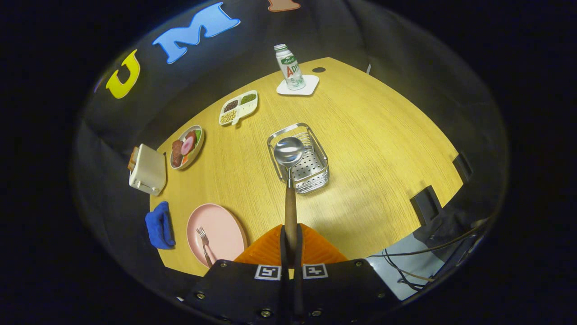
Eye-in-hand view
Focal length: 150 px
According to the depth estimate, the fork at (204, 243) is 28 centimetres from the camera.
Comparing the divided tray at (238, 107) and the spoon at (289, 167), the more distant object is the divided tray.
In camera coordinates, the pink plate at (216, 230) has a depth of 29 centimetres.
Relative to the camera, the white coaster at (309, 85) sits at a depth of 43 centimetres.
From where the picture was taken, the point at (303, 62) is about 57 centimetres away.
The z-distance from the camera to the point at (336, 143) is 31 centimetres.
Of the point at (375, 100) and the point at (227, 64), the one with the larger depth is the point at (227, 64).
